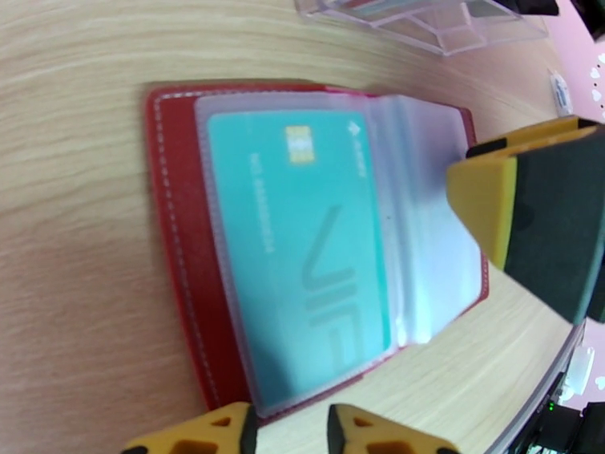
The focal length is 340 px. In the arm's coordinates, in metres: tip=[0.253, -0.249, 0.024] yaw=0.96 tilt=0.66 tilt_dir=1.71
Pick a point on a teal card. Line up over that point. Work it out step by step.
Teal card: pixel (300, 241)
Spot straight below the gripper: (280, 403)
Gap right in the image ~ 0.006 m
Gap up in the image ~ 0.051 m
Image right, in the arm's axes = (cos(yaw), sin(yaw)) = (cos(0.96), sin(0.96)) = (0.574, 0.819)
Image up, in the arm's axes = (-sin(yaw), cos(yaw)) = (-0.819, 0.574)
Move = gap right * image right + gap up * image up = 0.006 * (0.574, 0.819) + 0.051 * (-0.819, 0.574) = (-0.038, 0.034) m
Target = tip + move = (0.253, -0.249) + (-0.038, 0.034) = (0.215, -0.215) m
Distance to move = sqrt((-0.038)**2 + 0.034**2) = 0.051 m
Lined up already (within 0.02 m)? 0.051 >= 0.02, so no
